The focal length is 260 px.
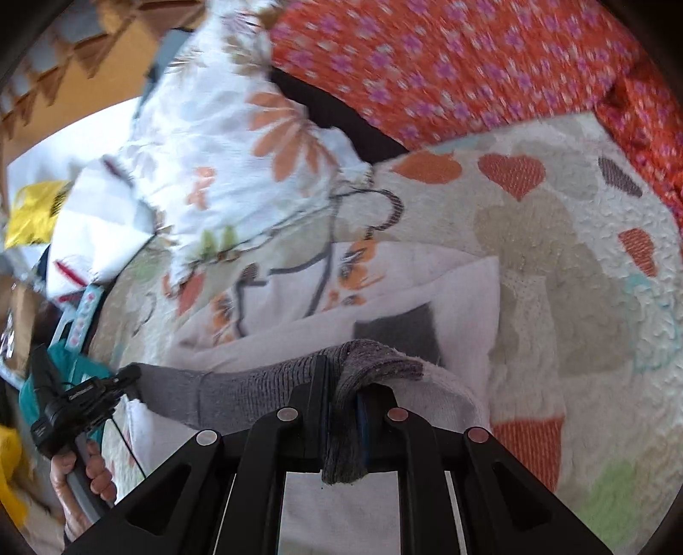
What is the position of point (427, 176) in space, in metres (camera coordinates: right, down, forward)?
(0.116, -0.152, 0.300)

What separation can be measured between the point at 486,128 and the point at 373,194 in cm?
24.1

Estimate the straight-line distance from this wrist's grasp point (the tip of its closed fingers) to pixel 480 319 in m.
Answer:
0.120

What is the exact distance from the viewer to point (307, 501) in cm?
16.3

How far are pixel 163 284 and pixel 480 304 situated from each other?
616 mm

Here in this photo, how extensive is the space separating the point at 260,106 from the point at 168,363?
392 mm

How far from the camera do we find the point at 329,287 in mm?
273

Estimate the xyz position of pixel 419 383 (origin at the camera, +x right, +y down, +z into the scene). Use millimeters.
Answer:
(38, 42, 114)

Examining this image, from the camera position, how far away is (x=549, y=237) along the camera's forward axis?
0.188 metres

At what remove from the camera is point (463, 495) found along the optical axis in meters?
0.051

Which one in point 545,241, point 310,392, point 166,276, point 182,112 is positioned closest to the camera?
point 310,392

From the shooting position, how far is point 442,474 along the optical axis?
50 mm

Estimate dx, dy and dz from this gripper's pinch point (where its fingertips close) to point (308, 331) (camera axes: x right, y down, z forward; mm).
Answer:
(-29, 1, 127)

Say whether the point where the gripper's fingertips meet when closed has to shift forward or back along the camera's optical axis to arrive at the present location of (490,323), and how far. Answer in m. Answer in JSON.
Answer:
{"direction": "forward", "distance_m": 0.047}

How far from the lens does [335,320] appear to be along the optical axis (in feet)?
0.799

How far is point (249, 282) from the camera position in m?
0.365

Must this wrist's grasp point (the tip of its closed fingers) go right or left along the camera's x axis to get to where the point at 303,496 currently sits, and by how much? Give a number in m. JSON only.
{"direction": "left", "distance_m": 0.028}

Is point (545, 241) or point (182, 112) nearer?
point (545, 241)

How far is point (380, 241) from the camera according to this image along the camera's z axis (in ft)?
0.880

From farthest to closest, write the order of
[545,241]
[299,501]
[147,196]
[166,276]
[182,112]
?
[166,276]
[147,196]
[182,112]
[545,241]
[299,501]

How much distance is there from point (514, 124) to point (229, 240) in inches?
20.28

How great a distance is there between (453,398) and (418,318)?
89 millimetres

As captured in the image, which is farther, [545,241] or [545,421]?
[545,241]

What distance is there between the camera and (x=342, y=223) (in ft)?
1.079

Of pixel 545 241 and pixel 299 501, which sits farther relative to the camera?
pixel 545 241

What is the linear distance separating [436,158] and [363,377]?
33.6cm

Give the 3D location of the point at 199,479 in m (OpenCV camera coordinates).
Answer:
(-0.035, 0.047, 0.048)
